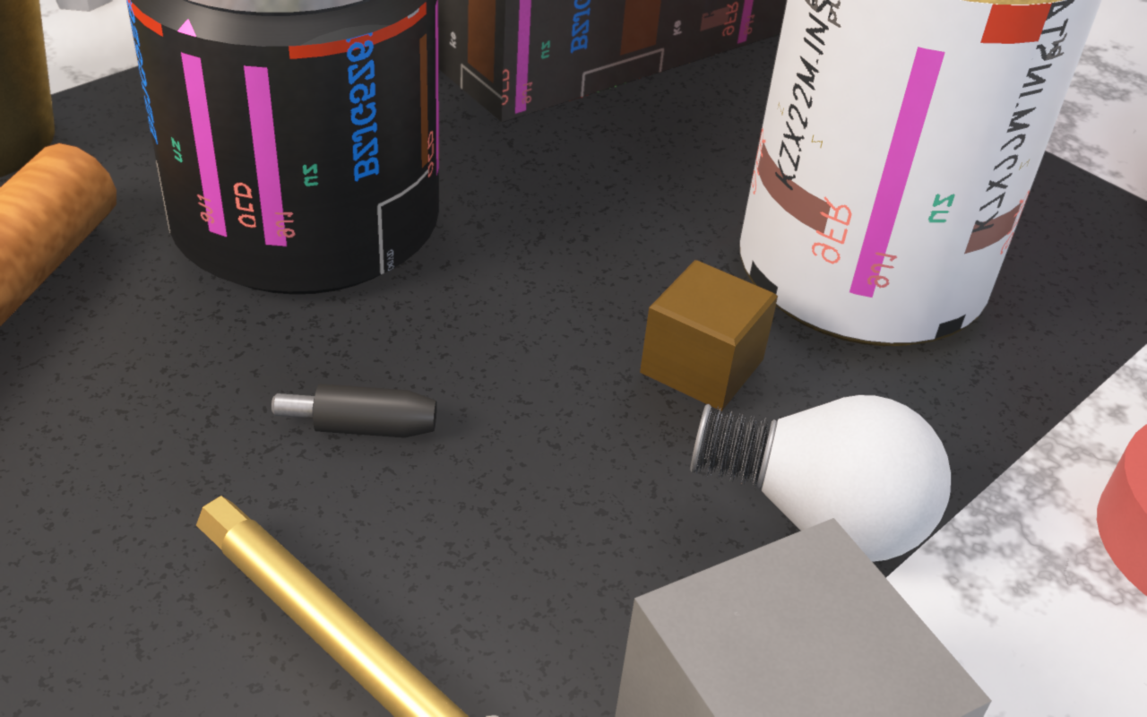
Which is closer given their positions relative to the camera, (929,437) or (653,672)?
(653,672)

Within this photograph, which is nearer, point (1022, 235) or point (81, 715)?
point (81, 715)

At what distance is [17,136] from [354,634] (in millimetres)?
215

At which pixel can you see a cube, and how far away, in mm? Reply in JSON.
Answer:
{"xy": [707, 333], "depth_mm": 311}

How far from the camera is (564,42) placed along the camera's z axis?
0.416 meters

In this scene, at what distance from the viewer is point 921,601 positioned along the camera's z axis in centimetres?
28.4

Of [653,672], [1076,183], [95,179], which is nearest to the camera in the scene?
[653,672]

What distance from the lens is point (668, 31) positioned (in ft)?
1.452

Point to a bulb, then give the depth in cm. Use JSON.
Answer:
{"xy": [840, 468], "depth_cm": 26.8}

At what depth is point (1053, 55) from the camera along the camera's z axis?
0.289m

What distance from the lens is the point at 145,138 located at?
0.400 m

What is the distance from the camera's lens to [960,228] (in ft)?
1.043

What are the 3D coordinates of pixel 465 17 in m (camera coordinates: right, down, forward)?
(-0.036, -0.114, 0.415)

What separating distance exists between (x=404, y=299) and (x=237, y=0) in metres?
0.096

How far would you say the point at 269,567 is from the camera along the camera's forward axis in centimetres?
26.1

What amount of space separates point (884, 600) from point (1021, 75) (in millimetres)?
135

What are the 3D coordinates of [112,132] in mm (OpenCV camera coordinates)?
(-149, -73, 401)

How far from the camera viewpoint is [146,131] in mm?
403

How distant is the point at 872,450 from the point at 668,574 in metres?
0.054
